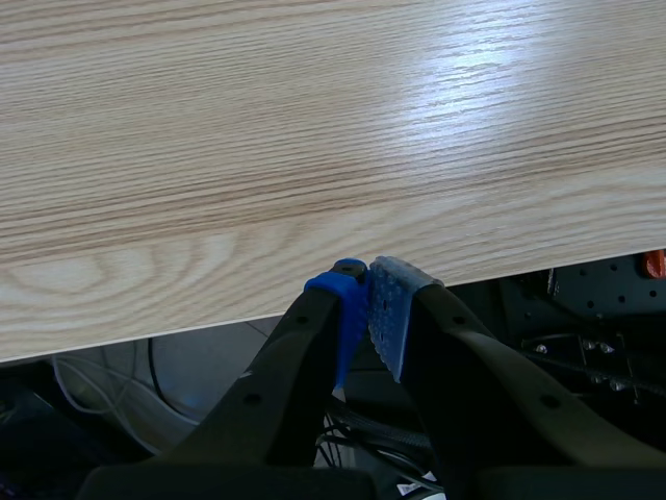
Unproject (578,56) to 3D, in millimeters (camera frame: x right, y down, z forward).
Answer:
(102, -85, 170)

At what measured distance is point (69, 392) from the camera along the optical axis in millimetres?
837

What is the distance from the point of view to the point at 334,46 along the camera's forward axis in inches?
6.68

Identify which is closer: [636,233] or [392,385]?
[636,233]

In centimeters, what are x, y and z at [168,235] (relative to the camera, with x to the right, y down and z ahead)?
(-6.6, -0.9, 15.9)

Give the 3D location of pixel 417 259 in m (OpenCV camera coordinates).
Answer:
(0.032, 0.001, 0.159)

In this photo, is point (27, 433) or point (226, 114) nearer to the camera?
point (226, 114)

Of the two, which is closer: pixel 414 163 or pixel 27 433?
pixel 414 163

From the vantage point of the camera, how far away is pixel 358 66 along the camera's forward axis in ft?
0.554

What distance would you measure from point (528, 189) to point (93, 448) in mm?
881

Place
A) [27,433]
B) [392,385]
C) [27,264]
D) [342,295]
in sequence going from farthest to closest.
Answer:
[27,433]
[392,385]
[27,264]
[342,295]

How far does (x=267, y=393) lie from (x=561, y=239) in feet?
0.459

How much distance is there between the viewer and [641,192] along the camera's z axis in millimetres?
164

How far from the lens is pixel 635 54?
0.560ft

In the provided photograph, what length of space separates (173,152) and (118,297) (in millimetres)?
61

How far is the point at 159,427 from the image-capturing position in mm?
847

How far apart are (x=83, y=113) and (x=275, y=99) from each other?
0.257 ft

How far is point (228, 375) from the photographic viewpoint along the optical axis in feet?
2.823

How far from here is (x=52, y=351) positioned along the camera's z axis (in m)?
0.154

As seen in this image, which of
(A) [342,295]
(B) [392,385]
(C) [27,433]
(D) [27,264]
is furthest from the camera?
(C) [27,433]

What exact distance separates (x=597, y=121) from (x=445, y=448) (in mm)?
151

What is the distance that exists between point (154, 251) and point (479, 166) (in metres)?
0.133

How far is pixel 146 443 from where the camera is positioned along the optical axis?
33.17 inches
